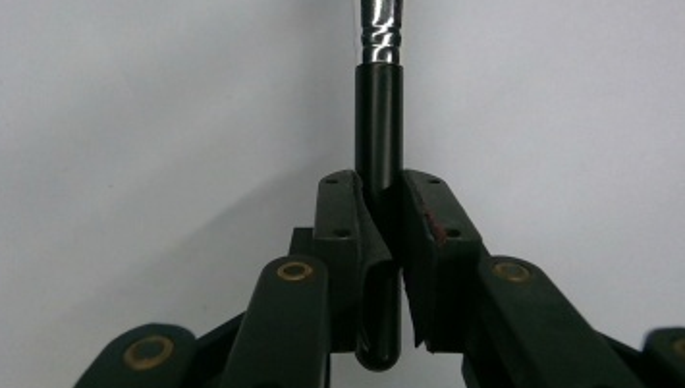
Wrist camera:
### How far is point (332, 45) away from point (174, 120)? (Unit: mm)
~54 mm

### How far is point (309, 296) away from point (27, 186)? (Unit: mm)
~104 mm

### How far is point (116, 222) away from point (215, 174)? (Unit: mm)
~31 mm

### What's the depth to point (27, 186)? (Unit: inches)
~4.7 in

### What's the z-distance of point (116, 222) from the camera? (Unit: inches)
~4.8 in

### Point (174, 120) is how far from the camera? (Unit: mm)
~125 mm

